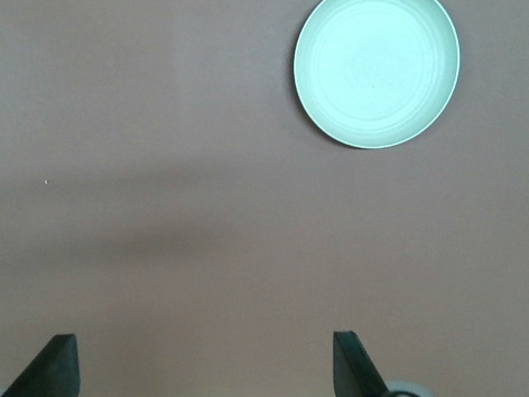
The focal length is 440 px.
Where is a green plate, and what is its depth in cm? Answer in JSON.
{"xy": [378, 56], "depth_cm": 60.2}
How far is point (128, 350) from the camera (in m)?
0.689
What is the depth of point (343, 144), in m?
0.627
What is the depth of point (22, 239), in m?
0.658
